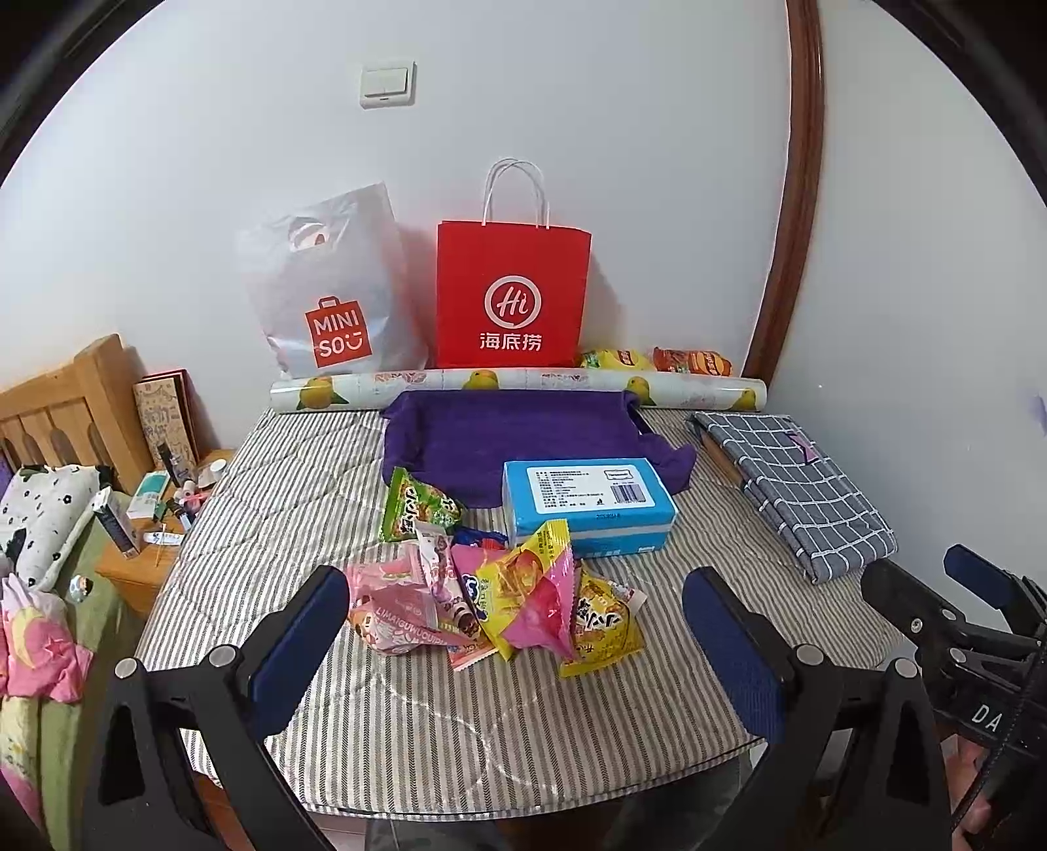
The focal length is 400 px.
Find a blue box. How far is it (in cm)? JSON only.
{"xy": [616, 506], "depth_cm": 35.6}
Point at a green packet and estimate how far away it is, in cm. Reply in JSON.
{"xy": [412, 501], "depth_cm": 36.8}
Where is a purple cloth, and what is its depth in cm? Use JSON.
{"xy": [452, 438], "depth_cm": 52.8}
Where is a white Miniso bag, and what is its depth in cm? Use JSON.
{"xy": [321, 270], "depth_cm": 46.5}
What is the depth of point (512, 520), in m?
0.35
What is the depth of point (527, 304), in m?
0.58
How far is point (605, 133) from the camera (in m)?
0.50
